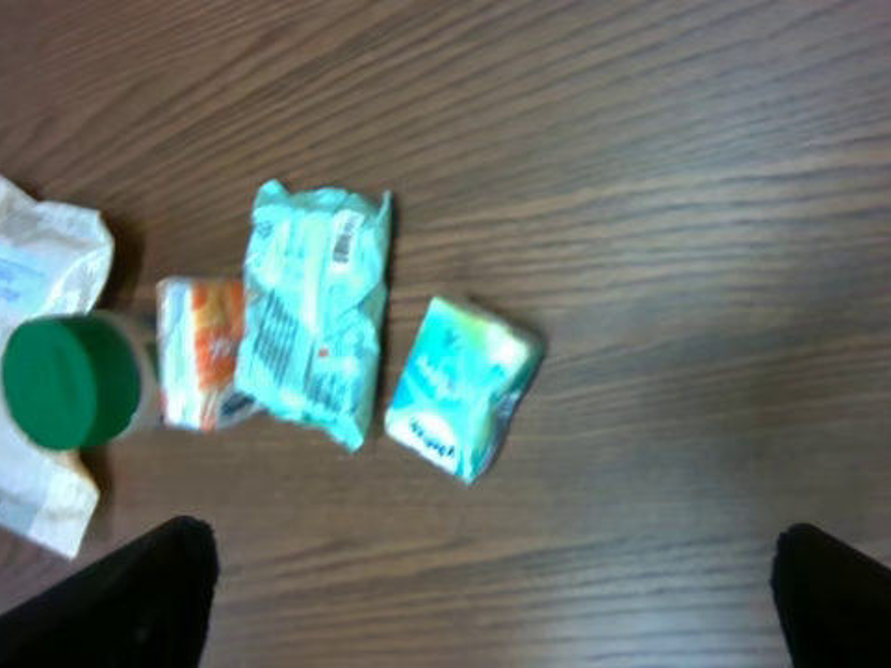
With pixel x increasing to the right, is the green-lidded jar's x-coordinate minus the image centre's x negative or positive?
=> negative
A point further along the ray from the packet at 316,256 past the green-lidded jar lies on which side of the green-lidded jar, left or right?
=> left
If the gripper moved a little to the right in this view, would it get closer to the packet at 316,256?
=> no
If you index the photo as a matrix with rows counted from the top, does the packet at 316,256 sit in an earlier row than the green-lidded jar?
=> yes
